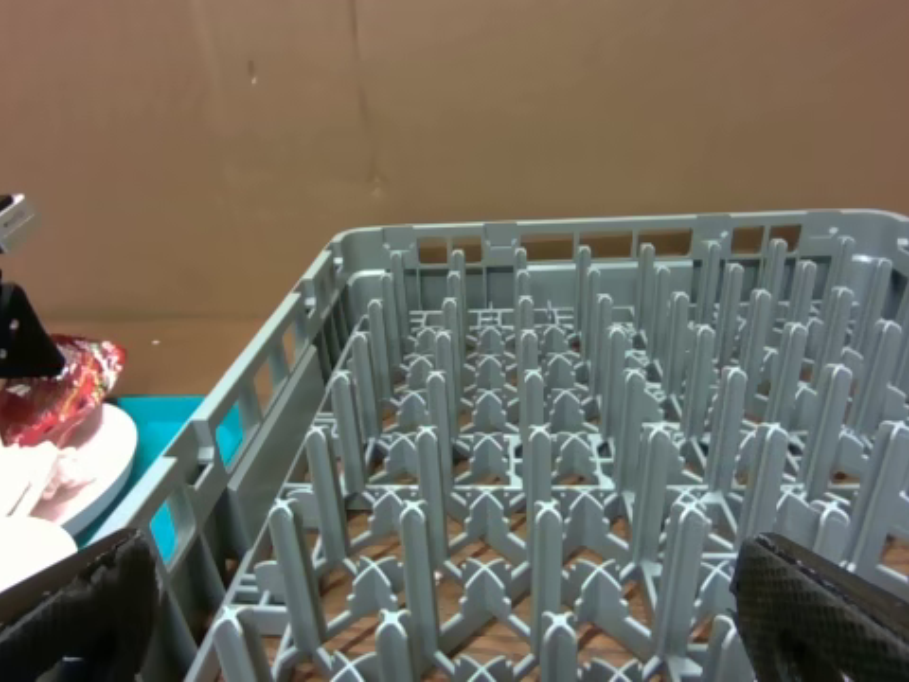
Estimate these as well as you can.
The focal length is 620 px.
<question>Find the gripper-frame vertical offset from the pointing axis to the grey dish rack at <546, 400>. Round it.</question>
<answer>down by 0.16 m</answer>
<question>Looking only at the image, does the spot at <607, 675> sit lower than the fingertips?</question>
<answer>yes</answer>
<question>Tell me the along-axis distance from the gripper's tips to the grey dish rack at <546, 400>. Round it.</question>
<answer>0.33 m</answer>
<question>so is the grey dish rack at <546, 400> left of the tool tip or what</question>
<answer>no</answer>
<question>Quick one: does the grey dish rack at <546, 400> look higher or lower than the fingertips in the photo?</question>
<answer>higher</answer>
